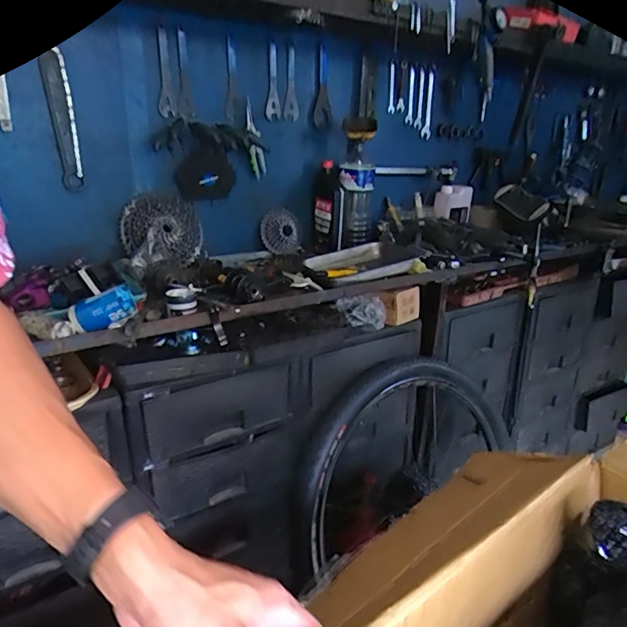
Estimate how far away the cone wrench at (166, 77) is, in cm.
110.1
